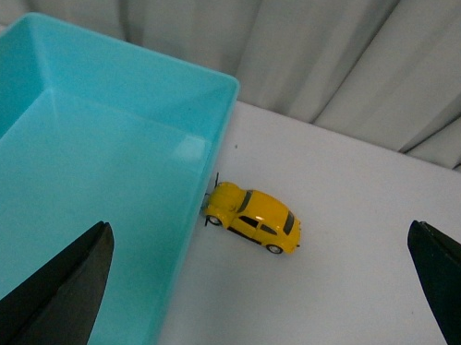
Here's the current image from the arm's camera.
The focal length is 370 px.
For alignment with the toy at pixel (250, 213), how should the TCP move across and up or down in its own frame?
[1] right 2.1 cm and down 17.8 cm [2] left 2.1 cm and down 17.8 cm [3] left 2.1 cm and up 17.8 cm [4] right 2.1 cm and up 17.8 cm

[1]

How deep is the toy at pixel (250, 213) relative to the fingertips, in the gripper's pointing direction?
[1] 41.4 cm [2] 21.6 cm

[2]

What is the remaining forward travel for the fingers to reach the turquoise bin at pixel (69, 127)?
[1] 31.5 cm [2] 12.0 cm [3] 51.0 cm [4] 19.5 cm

[1]

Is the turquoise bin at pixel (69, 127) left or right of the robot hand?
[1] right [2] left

[2]

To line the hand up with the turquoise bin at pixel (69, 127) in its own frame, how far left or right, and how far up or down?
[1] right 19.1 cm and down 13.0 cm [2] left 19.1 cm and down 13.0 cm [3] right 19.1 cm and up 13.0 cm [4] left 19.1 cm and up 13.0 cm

[2]

